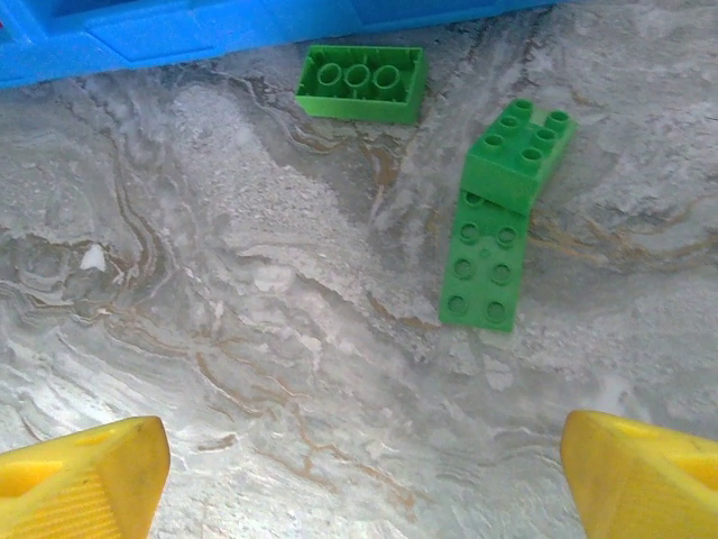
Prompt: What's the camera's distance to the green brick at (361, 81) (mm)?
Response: Roughly 233mm.

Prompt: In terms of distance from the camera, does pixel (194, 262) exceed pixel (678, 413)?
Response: Yep.

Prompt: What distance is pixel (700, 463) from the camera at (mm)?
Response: Roughly 70mm.

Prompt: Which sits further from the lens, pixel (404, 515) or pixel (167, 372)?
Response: Pixel (167, 372).

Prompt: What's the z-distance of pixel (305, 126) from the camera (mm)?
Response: Roughly 254mm.

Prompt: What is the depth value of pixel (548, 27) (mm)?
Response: Roughly 221mm.

